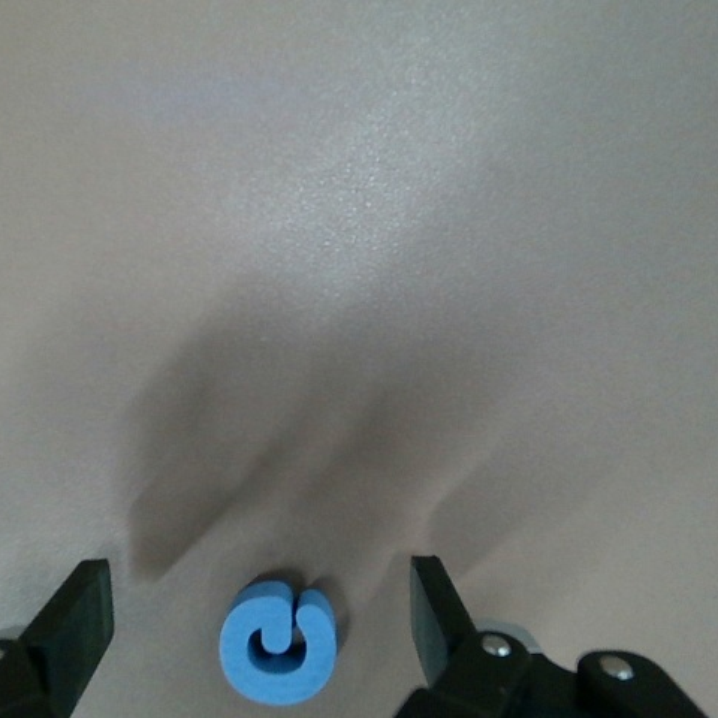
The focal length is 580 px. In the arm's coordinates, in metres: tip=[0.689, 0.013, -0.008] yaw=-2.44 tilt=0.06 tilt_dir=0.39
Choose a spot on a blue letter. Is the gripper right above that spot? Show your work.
Blue letter: at (278, 643)
Where the gripper would land: (261, 572)
Gap right in the image ~ 0.005 m
Gap up in the image ~ -0.016 m
Image right, in the arm's axes = (cos(yaw), sin(yaw)) = (cos(-2.44), sin(-2.44)) = (-0.764, -0.645)
Image up, in the arm's axes = (-sin(yaw), cos(yaw)) = (0.645, -0.764)
Move = gap right * image right + gap up * image up = 0.005 * (-0.764, -0.645) + (-0.016) * (0.645, -0.764) = (-0.014, 0.009) m
New position = tip + move = (0.689, 0.013) + (-0.014, 0.009) = (0.675, 0.022) m
Distance to move = sqrt((-0.014)**2 + 0.009**2) = 0.017 m
Lined up (within 0.02 m)? 0.017 < 0.02, so yes
